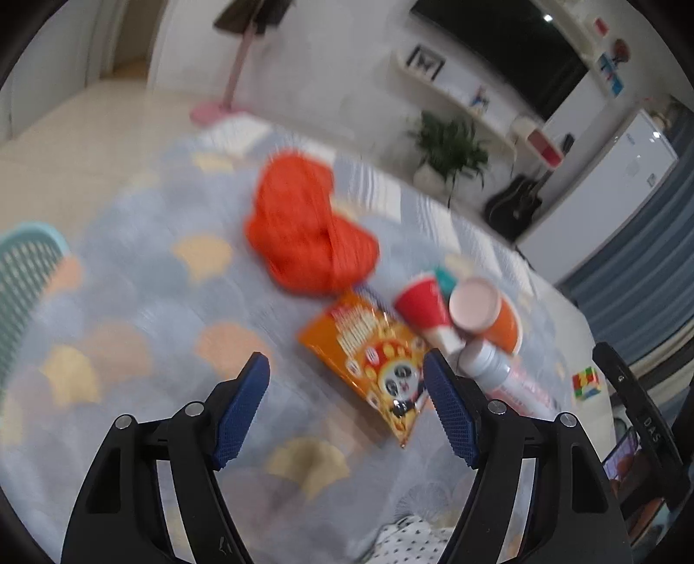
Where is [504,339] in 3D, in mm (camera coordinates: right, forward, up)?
(166, 245, -55)

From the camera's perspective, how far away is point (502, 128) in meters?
1.29

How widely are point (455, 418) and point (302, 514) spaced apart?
12.7cm

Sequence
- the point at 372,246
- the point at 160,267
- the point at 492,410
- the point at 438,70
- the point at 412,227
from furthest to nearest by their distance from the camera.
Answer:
1. the point at 438,70
2. the point at 412,227
3. the point at 372,246
4. the point at 160,267
5. the point at 492,410

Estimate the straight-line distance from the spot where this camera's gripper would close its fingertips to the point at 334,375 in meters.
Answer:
0.07

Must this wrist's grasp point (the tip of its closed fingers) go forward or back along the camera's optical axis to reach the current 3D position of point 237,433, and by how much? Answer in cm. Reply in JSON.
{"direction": "back", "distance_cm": 5.7}

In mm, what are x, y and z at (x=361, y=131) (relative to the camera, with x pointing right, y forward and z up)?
(83, 1400, 926)

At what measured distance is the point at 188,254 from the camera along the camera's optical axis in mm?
188

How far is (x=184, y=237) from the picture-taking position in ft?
0.64

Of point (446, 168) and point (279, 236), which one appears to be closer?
point (279, 236)

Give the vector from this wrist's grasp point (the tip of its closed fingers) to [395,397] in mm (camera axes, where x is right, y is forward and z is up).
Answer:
(35, 48, -44)

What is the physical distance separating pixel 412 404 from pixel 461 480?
0.352 feet

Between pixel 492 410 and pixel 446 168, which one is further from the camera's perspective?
pixel 446 168

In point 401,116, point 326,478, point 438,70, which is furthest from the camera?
point 401,116

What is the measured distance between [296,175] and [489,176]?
186.1cm

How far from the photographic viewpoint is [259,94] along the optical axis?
3.850 feet

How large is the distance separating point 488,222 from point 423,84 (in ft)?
3.61

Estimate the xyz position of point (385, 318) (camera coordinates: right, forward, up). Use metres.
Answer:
(0.031, 0.216, -0.025)

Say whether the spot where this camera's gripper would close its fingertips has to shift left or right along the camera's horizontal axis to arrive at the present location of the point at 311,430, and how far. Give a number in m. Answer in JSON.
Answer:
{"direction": "left", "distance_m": 0.024}

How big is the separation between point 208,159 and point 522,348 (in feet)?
1.64

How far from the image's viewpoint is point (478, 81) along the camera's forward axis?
3.485 feet

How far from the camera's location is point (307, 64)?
1.06m

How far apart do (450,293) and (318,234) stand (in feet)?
0.53

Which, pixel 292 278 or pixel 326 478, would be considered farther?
pixel 292 278

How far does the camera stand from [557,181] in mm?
1447

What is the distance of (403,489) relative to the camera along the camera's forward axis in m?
0.16

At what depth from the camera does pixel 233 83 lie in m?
0.93
